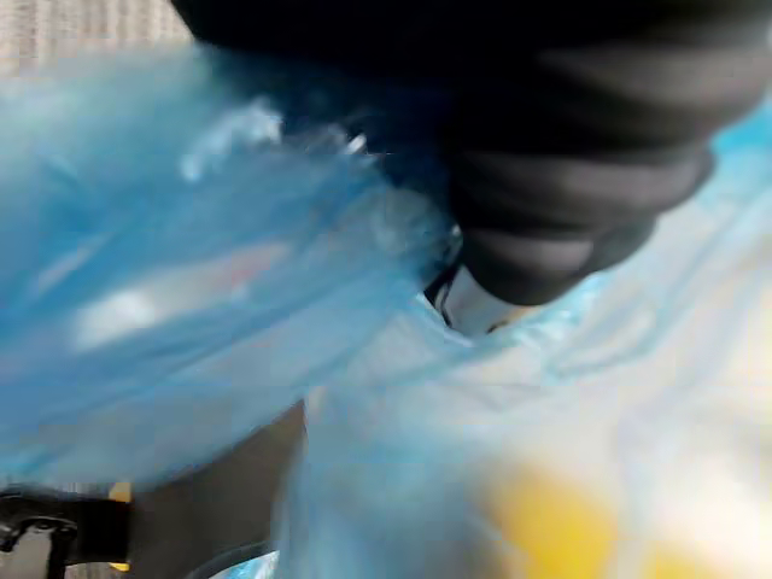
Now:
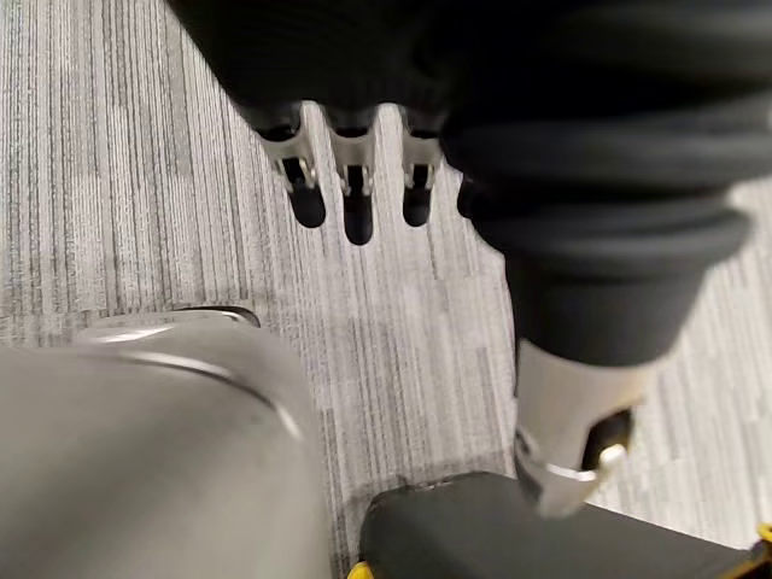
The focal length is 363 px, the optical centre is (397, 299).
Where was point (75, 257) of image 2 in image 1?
out of view
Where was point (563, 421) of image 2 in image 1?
moved
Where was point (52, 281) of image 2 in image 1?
out of view
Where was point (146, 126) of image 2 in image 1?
out of view
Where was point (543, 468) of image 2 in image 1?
moved
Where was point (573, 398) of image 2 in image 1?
moved
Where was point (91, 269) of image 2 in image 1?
out of view
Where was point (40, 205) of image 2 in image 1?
out of view
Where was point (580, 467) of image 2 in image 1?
moved
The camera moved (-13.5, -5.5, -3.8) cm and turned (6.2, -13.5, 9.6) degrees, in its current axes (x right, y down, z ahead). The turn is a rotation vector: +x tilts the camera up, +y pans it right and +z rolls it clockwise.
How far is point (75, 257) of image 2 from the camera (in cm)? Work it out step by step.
Same point in image 1: out of view, so can't triangulate
Depth by eye ≈ 44.1 cm
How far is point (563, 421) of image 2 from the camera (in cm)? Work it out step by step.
Same point in image 1: it moved, so can't triangulate
Depth by eye ≈ 10.1 cm
